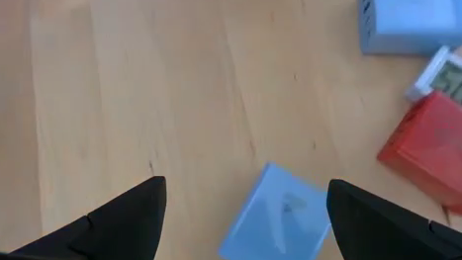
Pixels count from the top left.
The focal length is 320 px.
### Quick one: tapping the light blue plug block at pixel (279, 230) to move it farther from the red block at pixel (457, 156). right or left side, as seen in the image?
Right.

### Of the light blue plug block at pixel (279, 230) and the red block at pixel (457, 156), how many sit further left in the photo than the red block at pixel (457, 156): one or none?
One.

